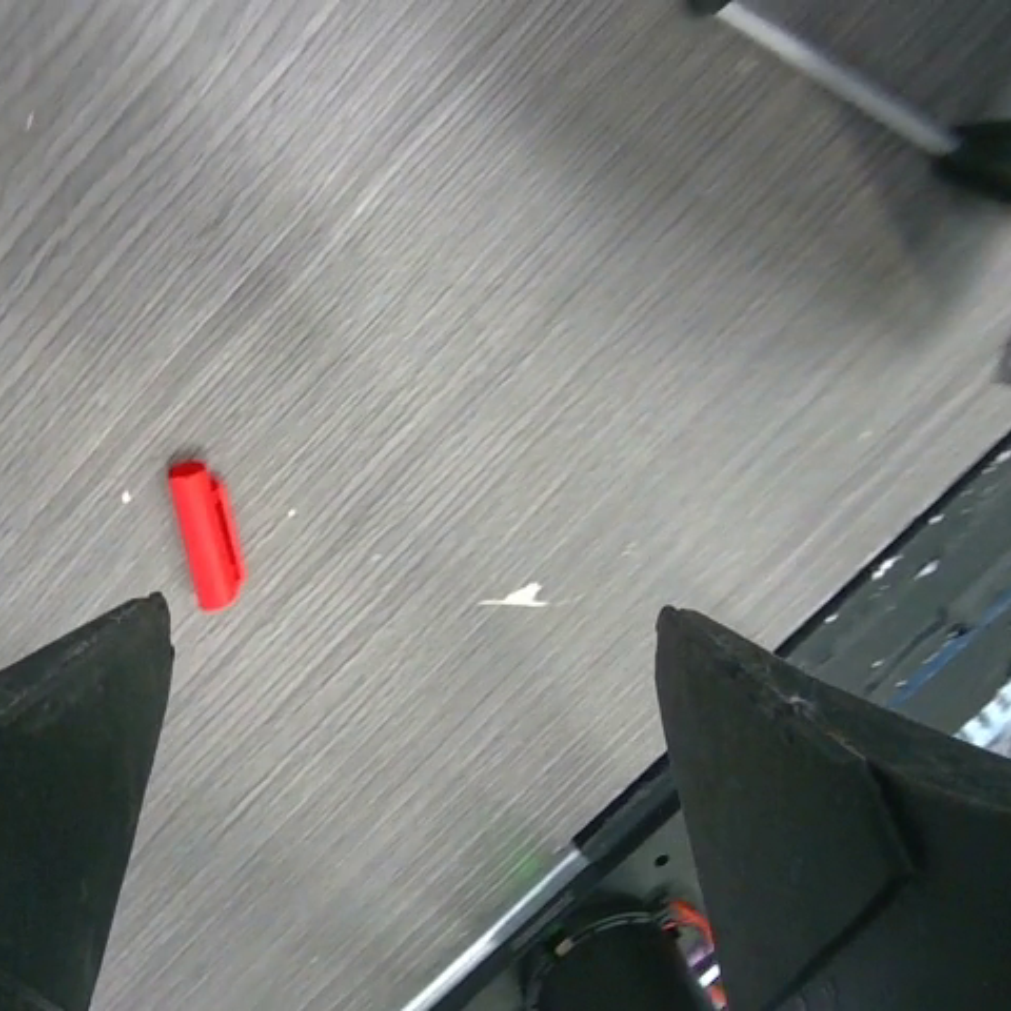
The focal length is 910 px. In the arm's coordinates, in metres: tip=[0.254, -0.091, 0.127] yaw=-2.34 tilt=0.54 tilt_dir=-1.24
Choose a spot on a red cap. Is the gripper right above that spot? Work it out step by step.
Red cap: pixel (199, 493)
Where the gripper would land: (305, 421)
Gap right in the picture ≈ -0.030 m
Gap up in the picture ≈ -0.015 m
Picture right, in the arm's axes = (cos(yaw), sin(yaw)) = (cos(-2.34), sin(-2.34)) = (-0.696, -0.718)
Picture up, in the arm's axes = (-sin(yaw), cos(yaw)) = (0.718, -0.696)
Move = gap right * picture right + gap up * picture up = -0.030 * (-0.696, -0.718) + (-0.015) * (0.718, -0.696) = (0.010, 0.032) m
Target = tip + move = (0.254, -0.091) + (0.010, 0.032) = (0.264, -0.059) m
Length of the move = sqrt(0.010^2 + 0.032^2) = 0.034 m
Lined up (within 0.02 m)? 0.034 >= 0.02, so no
